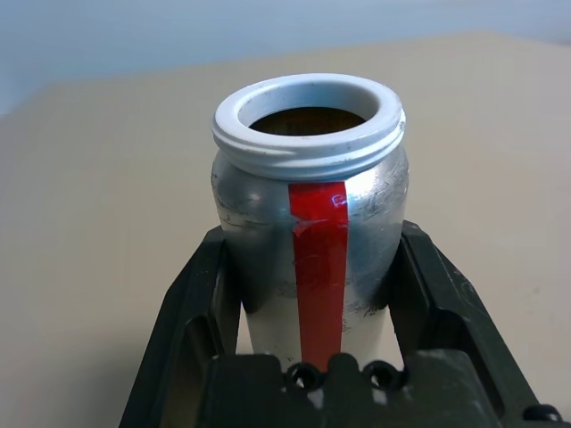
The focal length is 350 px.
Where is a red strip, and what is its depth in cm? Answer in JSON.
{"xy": [318, 205], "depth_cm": 7.8}
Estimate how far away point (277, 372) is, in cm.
6.1
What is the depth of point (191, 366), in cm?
7.5
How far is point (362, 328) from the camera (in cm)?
10.3
